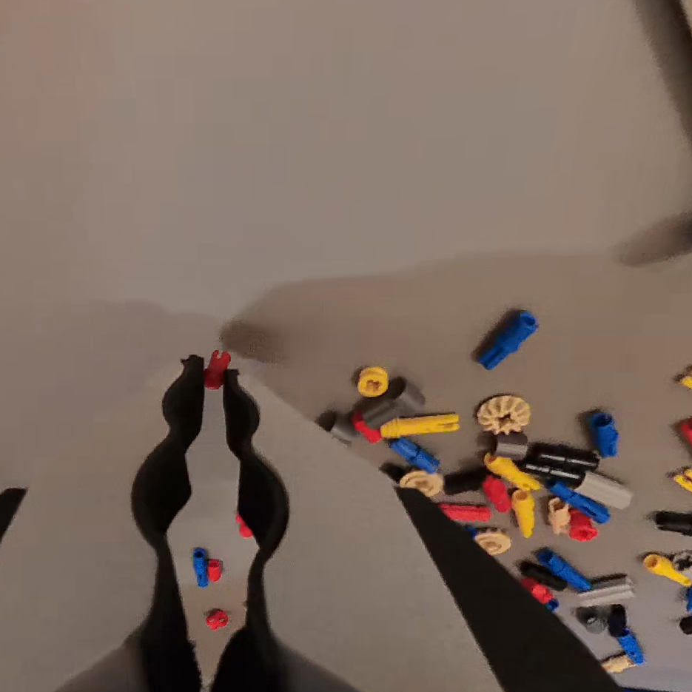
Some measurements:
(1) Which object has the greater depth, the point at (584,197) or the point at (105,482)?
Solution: The point at (584,197)
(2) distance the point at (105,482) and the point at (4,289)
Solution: 9.0 centimeters
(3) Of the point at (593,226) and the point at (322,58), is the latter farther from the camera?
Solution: No
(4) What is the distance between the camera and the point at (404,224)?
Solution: 13.9 centimeters
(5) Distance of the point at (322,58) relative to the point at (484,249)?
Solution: 5.2 centimeters
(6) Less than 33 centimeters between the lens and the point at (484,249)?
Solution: Yes
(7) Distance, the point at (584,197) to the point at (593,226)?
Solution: 0.7 centimeters
